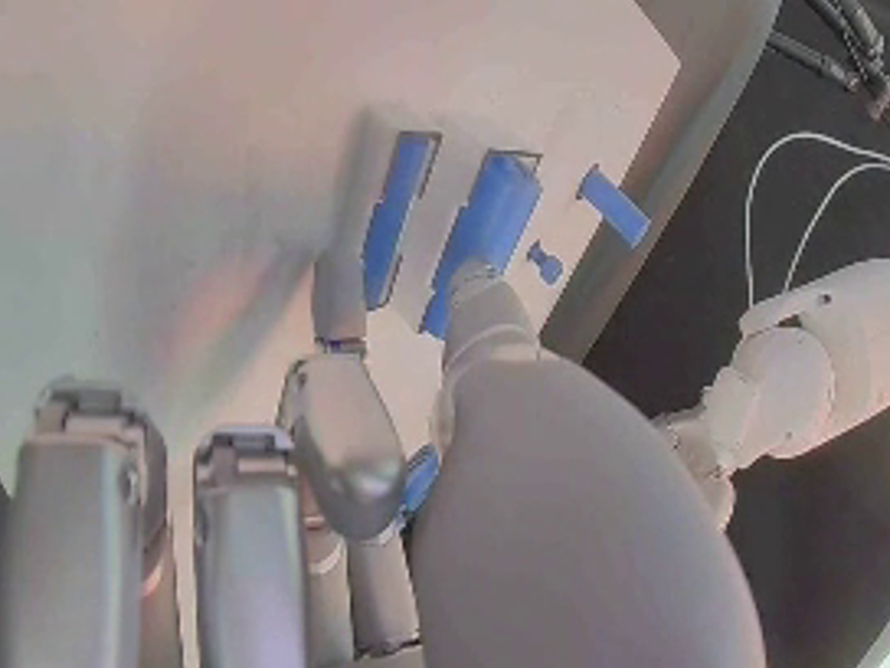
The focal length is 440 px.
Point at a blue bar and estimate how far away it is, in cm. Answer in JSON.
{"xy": [502, 204], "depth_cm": 14.1}
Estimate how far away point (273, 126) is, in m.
0.10
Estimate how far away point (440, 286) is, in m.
0.16
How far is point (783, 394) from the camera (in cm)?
28.4
